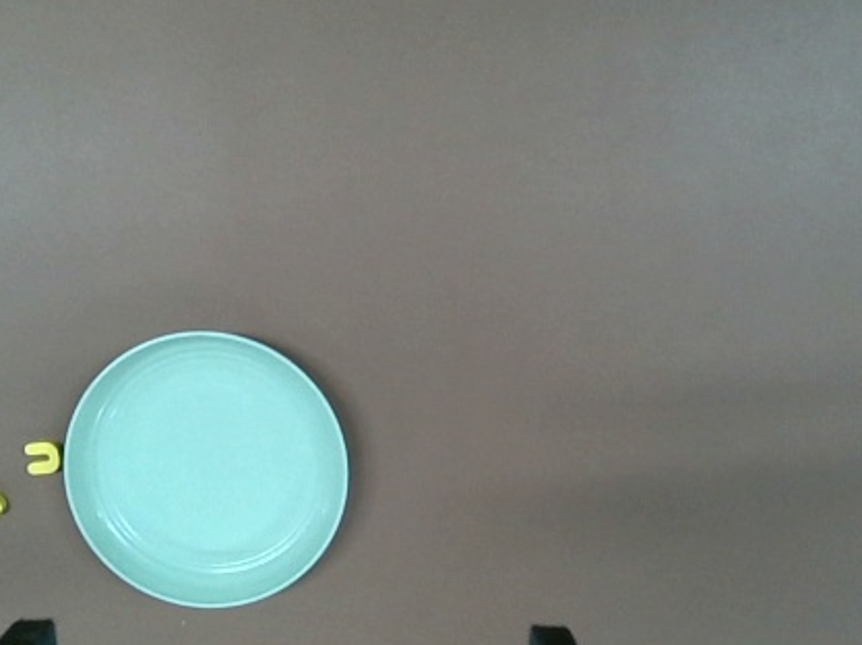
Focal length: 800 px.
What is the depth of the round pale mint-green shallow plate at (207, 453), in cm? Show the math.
Actual span ≈ 19.8 cm
Edge pixels: (65, 469), (348, 469)
Apparent span = 348 - 65 = 283 px
Distance = focal length · actual span / apparent span = 800 · 19.8 / 283 = 56.0 cm
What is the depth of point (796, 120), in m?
0.534
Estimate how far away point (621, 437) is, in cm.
57.0
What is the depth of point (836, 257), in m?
0.547
